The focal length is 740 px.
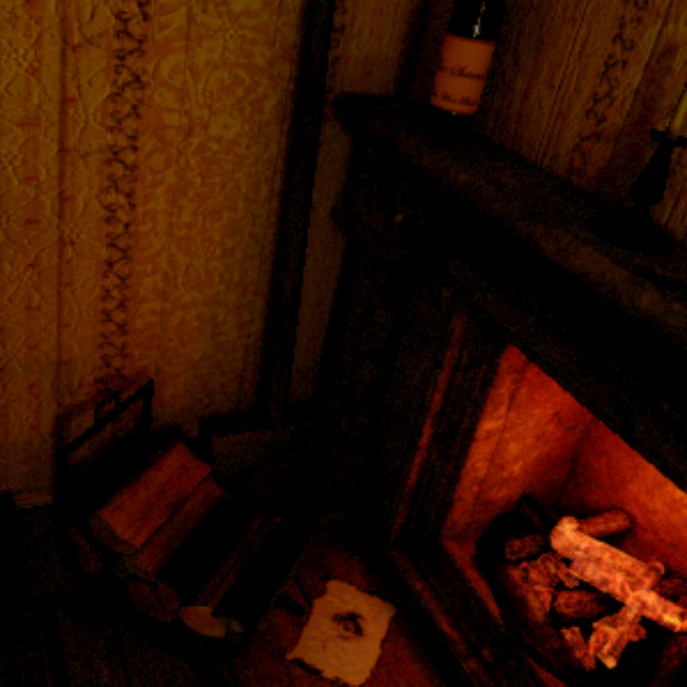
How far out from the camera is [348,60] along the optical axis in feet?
5.85

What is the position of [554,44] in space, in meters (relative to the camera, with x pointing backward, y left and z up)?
(-1.47, -0.43, 0.61)

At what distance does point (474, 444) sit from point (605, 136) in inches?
34.2

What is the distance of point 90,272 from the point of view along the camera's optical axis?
1780mm

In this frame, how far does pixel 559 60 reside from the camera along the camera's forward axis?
1.46 meters

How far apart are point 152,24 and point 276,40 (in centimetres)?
29

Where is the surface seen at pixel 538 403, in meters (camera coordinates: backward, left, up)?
(-1.99, -0.52, -0.15)

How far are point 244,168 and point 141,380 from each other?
0.66m

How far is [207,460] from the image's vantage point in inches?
91.3

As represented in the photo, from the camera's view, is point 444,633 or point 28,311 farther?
point 444,633

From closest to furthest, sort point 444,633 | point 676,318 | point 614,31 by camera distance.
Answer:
point 676,318 < point 614,31 < point 444,633

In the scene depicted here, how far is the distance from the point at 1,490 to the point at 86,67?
3.85 feet

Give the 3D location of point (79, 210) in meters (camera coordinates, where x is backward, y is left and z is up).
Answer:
(-1.68, 0.62, 0.32)

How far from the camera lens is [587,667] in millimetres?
1827

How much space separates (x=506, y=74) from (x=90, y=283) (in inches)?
43.3

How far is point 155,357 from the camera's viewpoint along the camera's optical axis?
2009 mm

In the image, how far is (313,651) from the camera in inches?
74.8

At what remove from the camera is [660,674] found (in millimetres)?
1765

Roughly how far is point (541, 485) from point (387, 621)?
605mm

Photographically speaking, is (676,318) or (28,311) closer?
(676,318)

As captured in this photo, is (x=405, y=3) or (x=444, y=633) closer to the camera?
(x=405, y=3)

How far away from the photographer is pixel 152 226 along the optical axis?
5.87ft

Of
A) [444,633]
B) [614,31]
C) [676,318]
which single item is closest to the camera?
[676,318]
